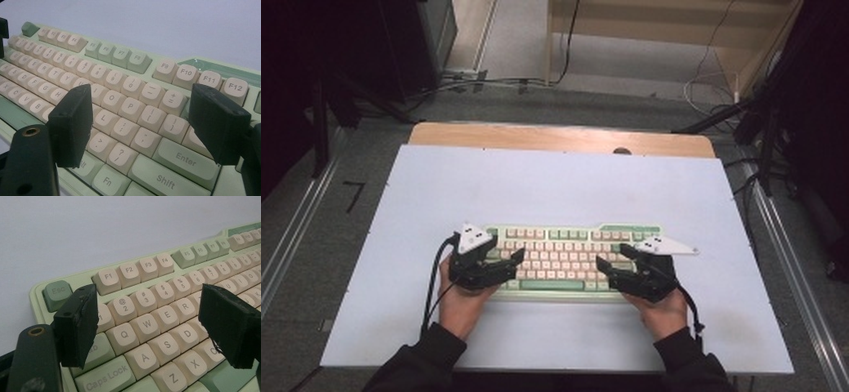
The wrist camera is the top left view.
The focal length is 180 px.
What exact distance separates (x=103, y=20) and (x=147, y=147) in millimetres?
239

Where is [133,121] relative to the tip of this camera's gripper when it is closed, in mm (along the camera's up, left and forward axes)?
(-12, 5, 29)

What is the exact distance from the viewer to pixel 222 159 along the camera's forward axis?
0.076m

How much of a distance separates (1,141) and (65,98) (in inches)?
5.82

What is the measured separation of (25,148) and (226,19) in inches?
10.80

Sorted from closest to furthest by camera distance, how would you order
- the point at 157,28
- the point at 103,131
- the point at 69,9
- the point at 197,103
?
1. the point at 197,103
2. the point at 103,131
3. the point at 157,28
4. the point at 69,9

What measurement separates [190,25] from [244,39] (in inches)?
2.76

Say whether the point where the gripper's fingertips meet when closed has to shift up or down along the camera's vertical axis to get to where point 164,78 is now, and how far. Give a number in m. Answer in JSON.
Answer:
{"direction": "up", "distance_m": 0.024}

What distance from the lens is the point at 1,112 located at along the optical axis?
0.171m

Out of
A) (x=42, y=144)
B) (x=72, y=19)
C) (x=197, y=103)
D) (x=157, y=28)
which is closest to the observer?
(x=42, y=144)

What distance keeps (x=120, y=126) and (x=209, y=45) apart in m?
0.155

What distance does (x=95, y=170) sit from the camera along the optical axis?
122 millimetres

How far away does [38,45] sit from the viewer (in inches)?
8.45

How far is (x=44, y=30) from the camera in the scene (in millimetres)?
226

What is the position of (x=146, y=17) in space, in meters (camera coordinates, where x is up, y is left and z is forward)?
(0.125, -0.025, 0.275)

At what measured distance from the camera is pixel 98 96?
157 mm

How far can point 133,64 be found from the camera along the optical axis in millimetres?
165

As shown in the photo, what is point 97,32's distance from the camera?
274 mm

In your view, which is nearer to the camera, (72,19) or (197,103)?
(197,103)

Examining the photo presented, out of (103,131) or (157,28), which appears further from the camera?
(157,28)

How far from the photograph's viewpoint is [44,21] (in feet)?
1.062

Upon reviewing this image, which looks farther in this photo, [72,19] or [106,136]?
[72,19]

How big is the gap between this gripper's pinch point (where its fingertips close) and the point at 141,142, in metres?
0.029

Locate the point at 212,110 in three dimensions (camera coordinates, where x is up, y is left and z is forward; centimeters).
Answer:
(-0.6, -3.7, 8.1)

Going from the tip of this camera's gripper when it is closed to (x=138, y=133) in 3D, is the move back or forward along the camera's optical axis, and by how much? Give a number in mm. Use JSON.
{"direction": "forward", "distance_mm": 18}

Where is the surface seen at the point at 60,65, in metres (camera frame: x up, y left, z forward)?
(0.036, 0.075, 0.191)

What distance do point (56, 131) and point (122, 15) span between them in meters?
0.265
